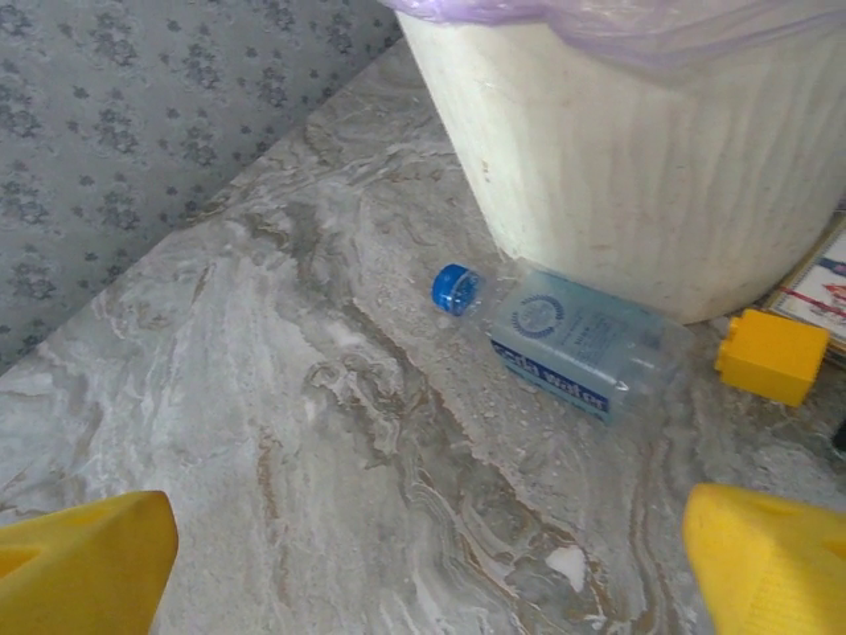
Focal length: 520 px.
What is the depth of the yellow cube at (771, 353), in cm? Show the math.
Real span ≈ 4.2 cm
Edge pixels: (758, 393), (783, 318)
Span in the image = √((783 − 758)² + (393 − 318)²) = 79 px
Depth = focal length × real span / span in the image = 520 × 4.2 / 79 = 27.6 cm
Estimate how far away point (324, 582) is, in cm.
29.9
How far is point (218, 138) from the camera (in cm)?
60.9
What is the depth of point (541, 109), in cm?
20.4
